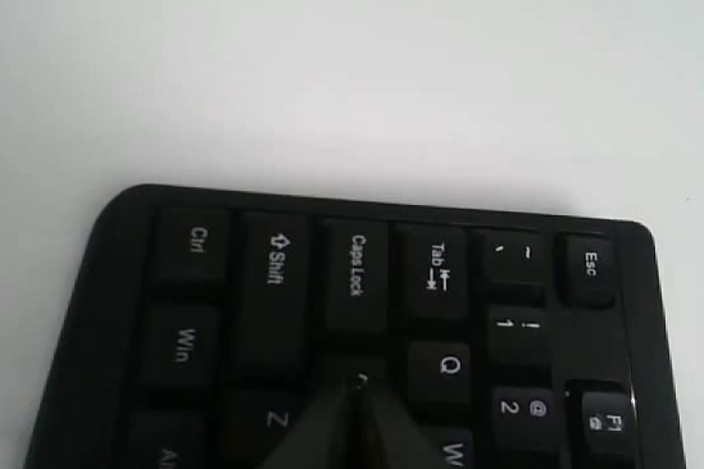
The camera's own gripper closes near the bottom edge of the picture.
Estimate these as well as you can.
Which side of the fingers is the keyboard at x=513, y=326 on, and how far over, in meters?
0.038 m right.
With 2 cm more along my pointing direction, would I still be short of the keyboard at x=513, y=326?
Yep.
